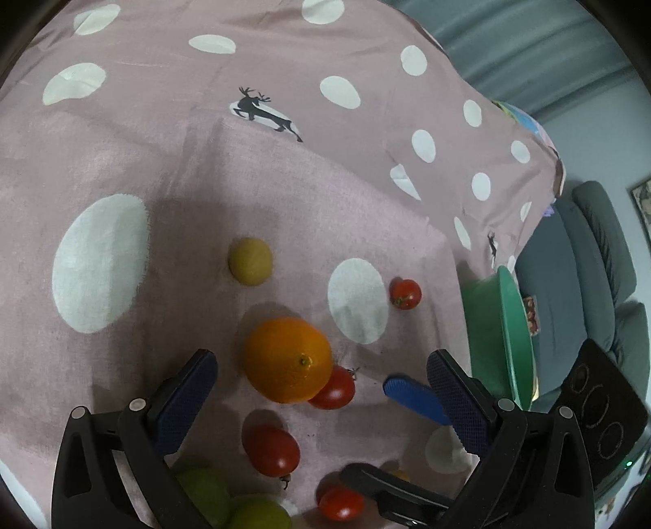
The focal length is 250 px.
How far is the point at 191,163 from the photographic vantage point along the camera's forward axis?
0.116 meters

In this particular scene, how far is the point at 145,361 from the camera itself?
80mm

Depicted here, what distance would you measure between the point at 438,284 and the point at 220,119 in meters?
0.253

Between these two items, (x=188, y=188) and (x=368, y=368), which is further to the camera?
(x=368, y=368)

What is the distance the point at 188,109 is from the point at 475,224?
1.871 ft

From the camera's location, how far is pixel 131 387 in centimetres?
7.0

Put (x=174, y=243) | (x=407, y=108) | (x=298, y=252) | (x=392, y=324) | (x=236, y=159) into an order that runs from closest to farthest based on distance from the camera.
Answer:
(x=174, y=243)
(x=236, y=159)
(x=298, y=252)
(x=392, y=324)
(x=407, y=108)

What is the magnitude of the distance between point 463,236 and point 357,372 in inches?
14.52

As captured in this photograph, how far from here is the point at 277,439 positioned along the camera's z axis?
0.347 feet

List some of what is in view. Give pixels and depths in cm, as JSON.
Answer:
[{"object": "cherry tomato", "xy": [334, 389], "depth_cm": 13.5}, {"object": "pink polka-dot cloth", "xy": [121, 171], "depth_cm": 9.7}]

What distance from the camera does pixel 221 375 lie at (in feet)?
0.393

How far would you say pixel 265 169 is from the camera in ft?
0.519

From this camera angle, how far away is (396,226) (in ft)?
0.771

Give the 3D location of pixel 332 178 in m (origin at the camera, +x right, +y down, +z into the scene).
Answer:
(0.007, -0.079, 0.190)

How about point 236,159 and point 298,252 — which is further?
point 298,252

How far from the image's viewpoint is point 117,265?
8.2 cm

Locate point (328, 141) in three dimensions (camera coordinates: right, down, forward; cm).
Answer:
(0.5, -14.8, 24.4)

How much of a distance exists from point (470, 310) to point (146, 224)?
30.3cm
